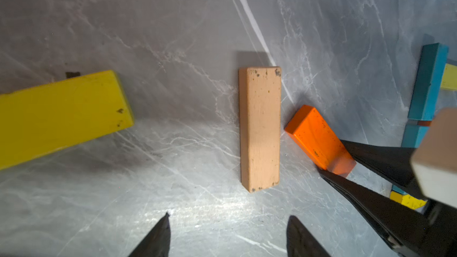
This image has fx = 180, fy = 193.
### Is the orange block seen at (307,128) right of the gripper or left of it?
right

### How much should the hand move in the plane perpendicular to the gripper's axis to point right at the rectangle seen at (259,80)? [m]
right by 0.021, up by 0.057

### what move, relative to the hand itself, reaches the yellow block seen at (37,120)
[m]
left by 0.091, up by 0.052, forward by 0.014

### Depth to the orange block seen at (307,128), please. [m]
0.156

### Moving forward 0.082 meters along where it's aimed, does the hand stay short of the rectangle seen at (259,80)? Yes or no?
no

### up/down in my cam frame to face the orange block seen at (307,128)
up

